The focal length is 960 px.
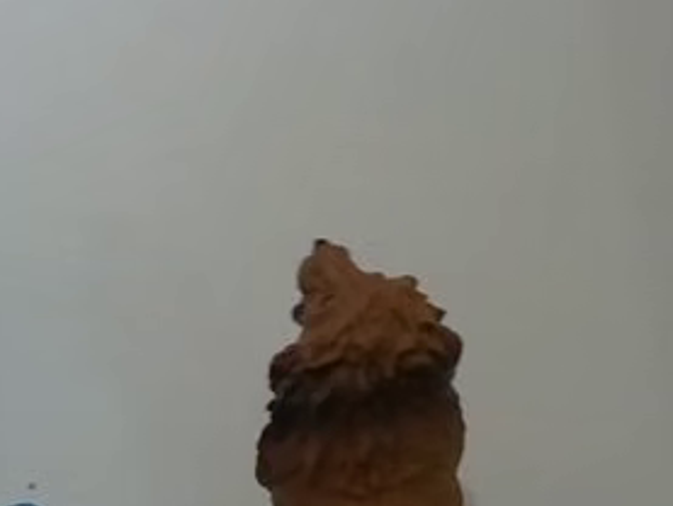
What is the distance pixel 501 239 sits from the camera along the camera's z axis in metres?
0.250

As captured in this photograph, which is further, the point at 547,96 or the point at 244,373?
the point at 547,96

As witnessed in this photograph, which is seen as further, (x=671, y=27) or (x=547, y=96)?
(x=671, y=27)

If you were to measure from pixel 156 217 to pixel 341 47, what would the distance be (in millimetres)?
87

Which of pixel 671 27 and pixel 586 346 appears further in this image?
pixel 671 27

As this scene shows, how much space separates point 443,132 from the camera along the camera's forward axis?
27.6 centimetres

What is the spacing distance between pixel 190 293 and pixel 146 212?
29 mm

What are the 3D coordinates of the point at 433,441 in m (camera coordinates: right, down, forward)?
(0.016, 0.030, 0.151)

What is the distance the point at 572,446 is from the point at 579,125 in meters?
0.108

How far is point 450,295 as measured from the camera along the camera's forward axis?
0.775 ft

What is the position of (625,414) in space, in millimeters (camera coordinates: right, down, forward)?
(66, 37, 217)

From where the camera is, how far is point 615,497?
203mm

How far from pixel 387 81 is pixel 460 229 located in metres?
0.060

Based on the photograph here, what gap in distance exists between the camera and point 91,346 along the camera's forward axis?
0.720 ft

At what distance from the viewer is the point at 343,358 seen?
0.492ft

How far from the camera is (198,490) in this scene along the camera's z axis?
0.197 metres

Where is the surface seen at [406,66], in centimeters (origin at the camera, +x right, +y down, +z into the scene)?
(2.1, -5.5, 29.3)

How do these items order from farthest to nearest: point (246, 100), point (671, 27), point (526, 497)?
point (671, 27) > point (246, 100) > point (526, 497)

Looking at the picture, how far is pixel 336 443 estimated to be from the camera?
0.489 feet

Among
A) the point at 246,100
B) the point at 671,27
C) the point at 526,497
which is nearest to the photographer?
the point at 526,497

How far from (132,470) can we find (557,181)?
140mm

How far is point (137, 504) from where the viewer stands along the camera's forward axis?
0.638 feet

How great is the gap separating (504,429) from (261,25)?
153 millimetres
